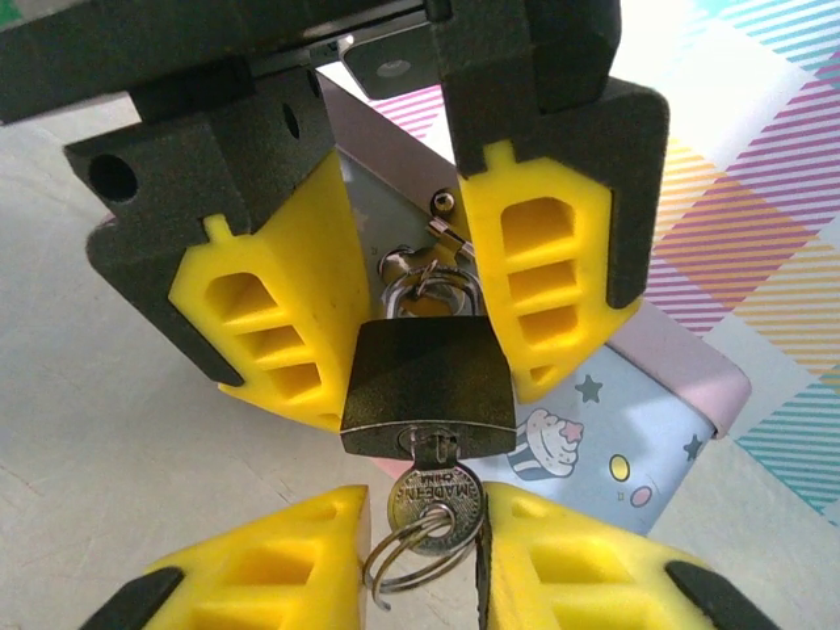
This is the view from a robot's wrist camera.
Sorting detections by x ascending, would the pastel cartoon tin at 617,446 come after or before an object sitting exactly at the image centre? after
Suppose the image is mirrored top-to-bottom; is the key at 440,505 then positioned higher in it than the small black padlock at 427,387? yes
